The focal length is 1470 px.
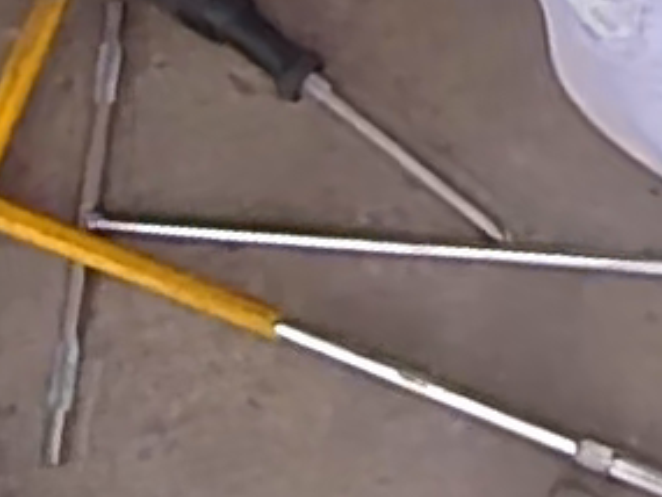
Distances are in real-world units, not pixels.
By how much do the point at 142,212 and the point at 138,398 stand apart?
71 mm

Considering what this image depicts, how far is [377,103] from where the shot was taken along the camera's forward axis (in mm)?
570

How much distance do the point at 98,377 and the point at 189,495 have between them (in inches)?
2.14

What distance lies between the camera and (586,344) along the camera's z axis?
21.35 inches

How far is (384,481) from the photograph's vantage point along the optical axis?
1.746 ft

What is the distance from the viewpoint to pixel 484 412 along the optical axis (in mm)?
528

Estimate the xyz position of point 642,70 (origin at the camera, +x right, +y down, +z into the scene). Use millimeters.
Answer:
(113, -64, 529)

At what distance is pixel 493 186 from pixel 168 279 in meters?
0.130

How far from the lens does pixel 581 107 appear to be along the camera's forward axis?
0.572 meters

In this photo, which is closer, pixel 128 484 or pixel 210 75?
pixel 128 484

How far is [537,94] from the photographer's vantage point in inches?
22.86

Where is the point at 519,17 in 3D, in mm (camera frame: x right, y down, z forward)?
(76, -94, 593)

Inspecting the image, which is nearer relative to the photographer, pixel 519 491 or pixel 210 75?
pixel 519 491

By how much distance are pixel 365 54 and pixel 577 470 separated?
180 millimetres

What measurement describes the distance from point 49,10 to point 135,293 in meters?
0.111

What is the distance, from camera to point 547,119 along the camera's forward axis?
57.6 cm

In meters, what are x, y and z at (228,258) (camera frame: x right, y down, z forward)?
(-0.038, 0.004, 0.552)

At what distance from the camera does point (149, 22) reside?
1.914 ft

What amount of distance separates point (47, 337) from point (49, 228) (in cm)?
4.0

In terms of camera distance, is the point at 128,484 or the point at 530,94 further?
the point at 530,94

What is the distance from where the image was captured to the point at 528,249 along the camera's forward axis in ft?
1.822
